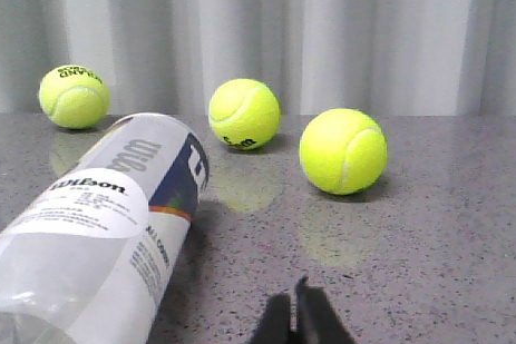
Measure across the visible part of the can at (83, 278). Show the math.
Actual size ≈ 7.0 cm
Edge pixels: (6, 227), (151, 324)
Size in the image = sqrt((151 - 6)^2 + (324 - 227)^2) = 174 px
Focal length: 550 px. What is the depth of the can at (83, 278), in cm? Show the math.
Distance = focal length * actual size / size in the image = 550 * 7.0 / 174 = 22.1 cm
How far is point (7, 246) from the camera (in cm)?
20.7
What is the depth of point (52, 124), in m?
0.613
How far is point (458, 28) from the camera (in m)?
0.627
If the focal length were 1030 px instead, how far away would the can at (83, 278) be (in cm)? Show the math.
Distance = focal length * actual size / size in the image = 1030 * 7.0 / 174 = 41.4 cm
